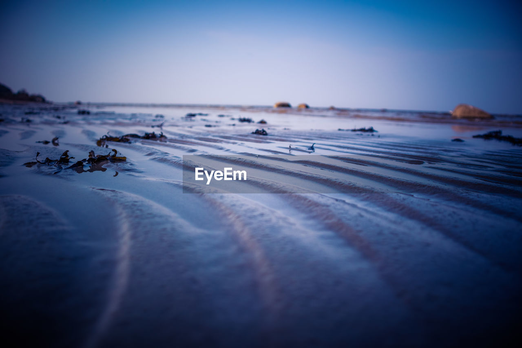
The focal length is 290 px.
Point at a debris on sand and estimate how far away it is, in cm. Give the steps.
Location: (78, 165)
Endpoints: (23, 164), (126, 160)
Size in the image = √((126 - 23)² + (164 - 160)²) = 103 px
True size ≈ 42.1 cm
Distance = focal length · true size / size in the image = 290 · 42.1 / 103 = 118.5 cm
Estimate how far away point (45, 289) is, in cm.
52.8
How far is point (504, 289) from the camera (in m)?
0.538
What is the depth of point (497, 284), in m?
0.547
